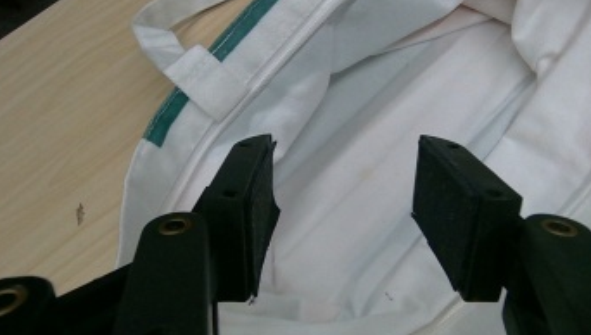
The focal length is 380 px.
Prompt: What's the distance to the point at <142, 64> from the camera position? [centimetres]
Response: 31.7 centimetres.

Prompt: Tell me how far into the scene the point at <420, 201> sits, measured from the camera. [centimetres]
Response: 11.2 centimetres.

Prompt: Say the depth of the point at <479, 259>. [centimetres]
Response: 8.0 centimetres.

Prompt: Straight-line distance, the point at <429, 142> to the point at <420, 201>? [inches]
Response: 0.7 inches.

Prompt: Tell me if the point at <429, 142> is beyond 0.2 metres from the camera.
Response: No.

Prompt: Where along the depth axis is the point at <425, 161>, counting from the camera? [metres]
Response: 0.105 metres.

